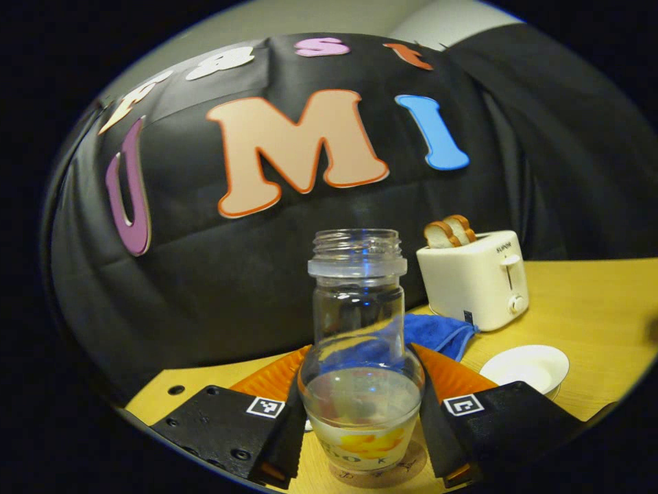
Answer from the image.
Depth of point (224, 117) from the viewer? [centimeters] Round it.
Around 45 centimeters.
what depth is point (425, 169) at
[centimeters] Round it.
Around 52 centimeters.
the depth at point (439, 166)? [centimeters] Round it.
Around 51 centimeters.
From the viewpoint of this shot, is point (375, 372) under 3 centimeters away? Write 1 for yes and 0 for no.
0
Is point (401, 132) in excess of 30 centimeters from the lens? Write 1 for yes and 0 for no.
1
